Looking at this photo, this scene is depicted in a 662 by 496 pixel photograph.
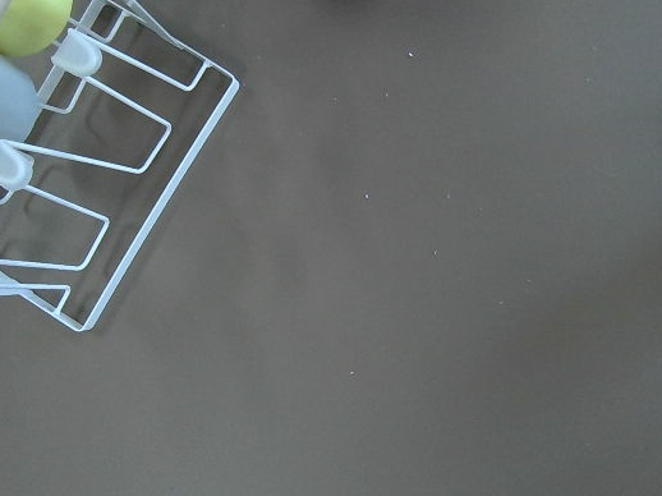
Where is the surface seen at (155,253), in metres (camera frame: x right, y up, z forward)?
(-0.134, -0.004, 0.455)

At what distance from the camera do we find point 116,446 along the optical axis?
45.4cm

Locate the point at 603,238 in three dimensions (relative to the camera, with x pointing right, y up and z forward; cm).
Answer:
(19.5, 0.7, 42.3)

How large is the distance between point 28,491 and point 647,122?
0.54 meters

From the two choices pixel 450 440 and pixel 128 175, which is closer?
pixel 450 440

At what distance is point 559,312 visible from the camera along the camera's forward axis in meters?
0.42

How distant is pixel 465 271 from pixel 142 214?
0.25m

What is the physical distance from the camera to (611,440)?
41.9cm

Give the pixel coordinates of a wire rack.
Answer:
[83, 197]

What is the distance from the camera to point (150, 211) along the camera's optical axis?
0.46m

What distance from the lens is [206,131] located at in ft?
1.49

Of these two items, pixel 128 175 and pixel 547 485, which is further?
pixel 128 175

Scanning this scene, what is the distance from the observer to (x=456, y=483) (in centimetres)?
42.8

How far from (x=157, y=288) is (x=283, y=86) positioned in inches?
7.09

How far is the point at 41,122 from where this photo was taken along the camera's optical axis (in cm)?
46.7

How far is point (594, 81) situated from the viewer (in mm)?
427

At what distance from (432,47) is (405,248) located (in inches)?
5.88

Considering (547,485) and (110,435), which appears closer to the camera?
(547,485)
